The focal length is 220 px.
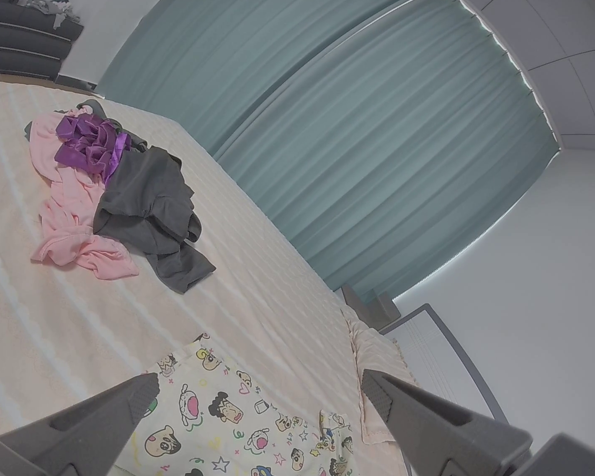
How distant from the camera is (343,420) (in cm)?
47.2

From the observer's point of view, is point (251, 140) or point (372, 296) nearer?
point (251, 140)

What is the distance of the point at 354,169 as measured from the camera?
58.44 inches

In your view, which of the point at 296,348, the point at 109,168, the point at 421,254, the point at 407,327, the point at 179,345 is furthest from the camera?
the point at 421,254

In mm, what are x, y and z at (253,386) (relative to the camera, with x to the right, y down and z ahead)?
(-74, 276, 340)

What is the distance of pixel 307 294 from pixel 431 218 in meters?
1.19

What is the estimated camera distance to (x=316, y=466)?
29.4cm

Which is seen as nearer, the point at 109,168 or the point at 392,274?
the point at 109,168

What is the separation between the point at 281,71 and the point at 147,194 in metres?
1.48

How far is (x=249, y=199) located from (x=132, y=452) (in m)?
1.20

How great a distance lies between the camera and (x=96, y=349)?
173 mm

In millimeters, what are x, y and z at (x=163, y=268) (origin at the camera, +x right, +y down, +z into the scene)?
(-254, 52, 360)

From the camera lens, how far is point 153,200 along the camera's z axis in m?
0.38

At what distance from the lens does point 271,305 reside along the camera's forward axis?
24.35 inches

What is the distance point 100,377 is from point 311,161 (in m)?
1.54

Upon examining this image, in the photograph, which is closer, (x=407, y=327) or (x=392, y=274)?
(x=407, y=327)

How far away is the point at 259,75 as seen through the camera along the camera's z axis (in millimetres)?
1367

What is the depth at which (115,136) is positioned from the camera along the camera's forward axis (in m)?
0.40

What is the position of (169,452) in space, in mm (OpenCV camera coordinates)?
(-144, 255, 151)

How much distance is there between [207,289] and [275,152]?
4.174 ft

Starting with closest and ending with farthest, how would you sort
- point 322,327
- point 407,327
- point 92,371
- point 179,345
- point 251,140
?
1. point 92,371
2. point 179,345
3. point 322,327
4. point 407,327
5. point 251,140

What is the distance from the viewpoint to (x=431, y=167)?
143.3 cm

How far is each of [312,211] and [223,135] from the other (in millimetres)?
854
